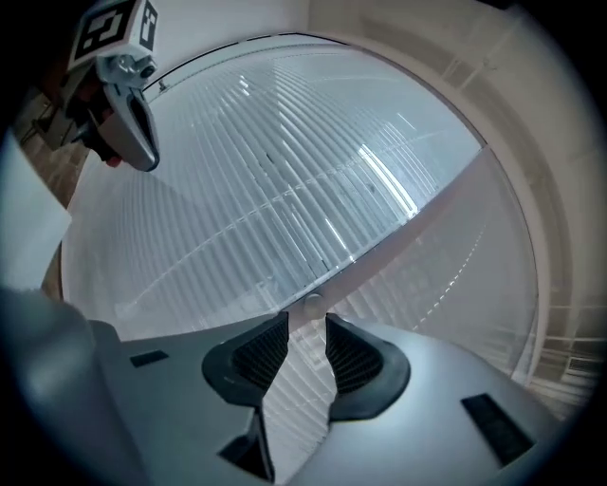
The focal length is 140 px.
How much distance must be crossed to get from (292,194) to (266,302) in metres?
0.164

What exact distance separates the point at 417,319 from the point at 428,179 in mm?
275

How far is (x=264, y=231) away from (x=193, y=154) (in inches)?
9.88

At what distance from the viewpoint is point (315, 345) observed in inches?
6.67

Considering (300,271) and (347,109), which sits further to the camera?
(347,109)

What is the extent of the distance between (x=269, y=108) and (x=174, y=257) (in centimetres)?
37.9

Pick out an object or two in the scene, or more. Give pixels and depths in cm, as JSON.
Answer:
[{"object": "knob", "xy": [310, 307], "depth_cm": 17.7}]

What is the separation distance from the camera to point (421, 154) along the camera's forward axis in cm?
25.2

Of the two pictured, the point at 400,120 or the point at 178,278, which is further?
the point at 400,120

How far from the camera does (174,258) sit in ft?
0.616

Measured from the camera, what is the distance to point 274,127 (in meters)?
0.252

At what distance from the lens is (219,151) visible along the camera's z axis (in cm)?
23.6

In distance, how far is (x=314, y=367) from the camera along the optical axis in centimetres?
16.2

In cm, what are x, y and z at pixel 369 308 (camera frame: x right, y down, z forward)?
(9.2, 9.5, 18.2)

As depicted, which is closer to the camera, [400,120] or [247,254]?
[247,254]

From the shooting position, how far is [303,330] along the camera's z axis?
17.3 cm

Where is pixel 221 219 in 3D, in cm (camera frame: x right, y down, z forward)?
(-13.1, -3.3, 20.6)

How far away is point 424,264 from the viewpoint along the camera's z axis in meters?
0.197
